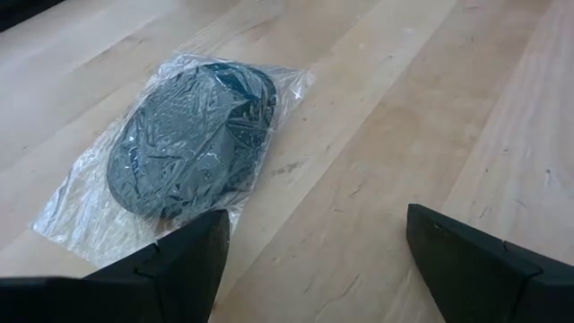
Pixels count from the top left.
Question: Range to the spot at pixel (169, 202)? A rough figure will do.
Answer: 11cm

Question: Relative to the camera, is the spot at pixel (172, 63) nearer than the spot at pixel (265, 302)?
Answer: no

Question: Estimate depth: the spot at pixel (48, 267). A rough figure will do.
Answer: 12cm

Question: Who is nearer to the camera, the spot at pixel (388, 281) or the spot at pixel (367, 159)?
Answer: the spot at pixel (388, 281)

